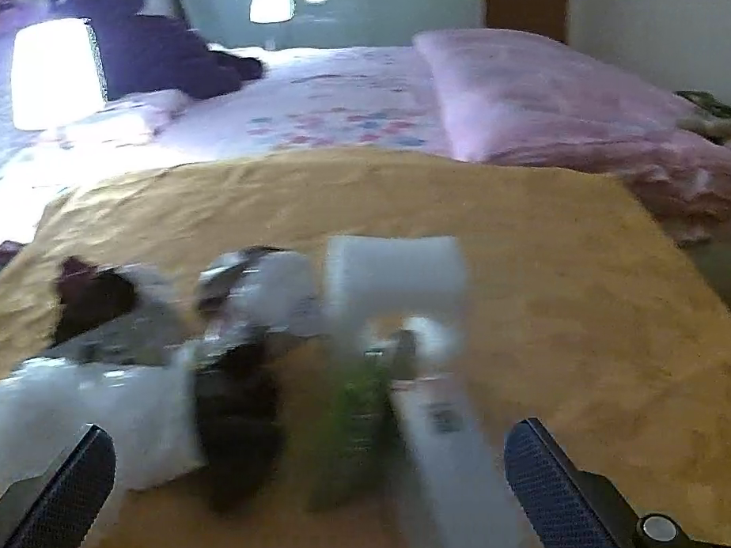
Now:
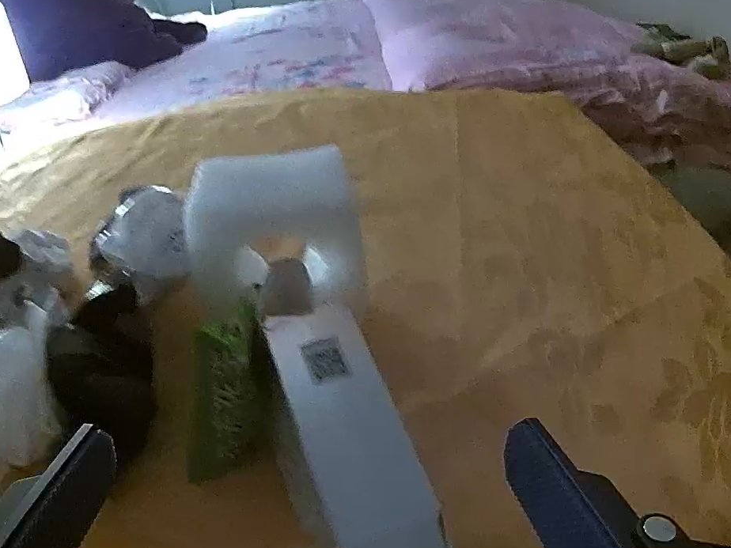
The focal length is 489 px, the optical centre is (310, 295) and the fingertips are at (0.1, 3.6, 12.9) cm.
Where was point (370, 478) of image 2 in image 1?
[480, 509]
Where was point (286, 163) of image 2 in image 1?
[412, 249]
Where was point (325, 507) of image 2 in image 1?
[442, 536]
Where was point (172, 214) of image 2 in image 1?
[308, 282]
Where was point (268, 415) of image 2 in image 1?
[383, 460]
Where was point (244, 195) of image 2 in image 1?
[379, 276]
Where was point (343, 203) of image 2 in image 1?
[461, 290]
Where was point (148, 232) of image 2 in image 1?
[283, 295]
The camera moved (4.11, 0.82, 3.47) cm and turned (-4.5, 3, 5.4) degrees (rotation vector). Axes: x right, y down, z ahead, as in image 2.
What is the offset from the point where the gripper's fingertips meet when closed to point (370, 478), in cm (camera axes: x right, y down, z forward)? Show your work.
In image 1: (480, 509)
Lens distortion: too large to triangulate
Depth ≈ 12.7 cm
Right of the camera ≈ 1.7 cm
Down from the camera ≈ 5.0 cm
Offset = (right, down, depth) - fingertips = (1.7, 5.0, 12.7) - (0.1, 3.6, 12.9) = (1.6, 1.4, -0.2) cm
Between the fingers? maybe
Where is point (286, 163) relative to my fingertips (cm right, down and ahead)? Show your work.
In image 1: (412, 249)
Lens distortion: small
Corrected for the turn = (412, 249) rotated by (4.5, -3, -5.4) degrees = (380, 202)
Disparity in x = 380 - 286 = 94 px
Pixels from centre = 380 - 310 = 70 px
Depth = (focal length × move right - pixels from centre × move ahead) / disparity = (489 × 4.11 - 70 × 3.47) / 94 = (2009.79 - 242.9) / 94 = 1766.89 / 94 = 18.8 cm
Right of the camera = (x - centre x) × depth / focal length = (286 - 310) × 18.8 / 489 = -0.9 cm
Down from the camera = (y - centre y) × depth / focal length = (163 - 295) × 18.8 / 489 = -5.1 cm
Offset = (right, down, depth) - fingertips = (-0.9, -5.1, 18.8) - (0.1, 3.6, 12.9) = (-1.0, -8.7, 5.9) cm
Between the fingers? no
